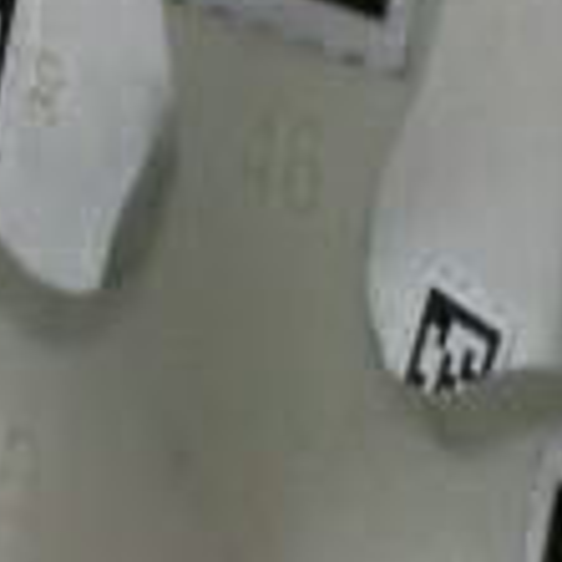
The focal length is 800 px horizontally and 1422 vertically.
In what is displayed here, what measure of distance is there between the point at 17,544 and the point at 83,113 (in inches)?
4.18

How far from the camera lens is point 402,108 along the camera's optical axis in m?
0.089

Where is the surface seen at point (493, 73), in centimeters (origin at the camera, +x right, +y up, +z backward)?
(5.1, 2.8, -19.6)

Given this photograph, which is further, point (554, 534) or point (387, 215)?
point (387, 215)

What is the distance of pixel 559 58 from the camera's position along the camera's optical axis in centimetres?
19.5

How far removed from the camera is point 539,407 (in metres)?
0.100

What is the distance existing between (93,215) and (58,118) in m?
0.015

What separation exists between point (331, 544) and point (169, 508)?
0.020 metres

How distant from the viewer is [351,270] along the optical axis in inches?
3.59

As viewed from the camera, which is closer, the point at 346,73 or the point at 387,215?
the point at 346,73

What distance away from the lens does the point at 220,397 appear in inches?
3.60

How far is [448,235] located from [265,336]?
0.118m

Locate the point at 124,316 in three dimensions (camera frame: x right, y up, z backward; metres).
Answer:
(-0.018, -0.002, -0.089)

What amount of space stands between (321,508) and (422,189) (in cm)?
11.1

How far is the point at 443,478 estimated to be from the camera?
9.6 cm

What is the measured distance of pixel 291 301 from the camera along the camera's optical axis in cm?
9.1

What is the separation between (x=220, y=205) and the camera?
89mm

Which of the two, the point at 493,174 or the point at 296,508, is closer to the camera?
the point at 296,508

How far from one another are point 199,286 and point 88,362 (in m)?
0.013

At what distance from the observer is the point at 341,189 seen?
0.090 metres

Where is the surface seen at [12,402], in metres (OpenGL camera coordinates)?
(-0.030, -0.008, -0.088)
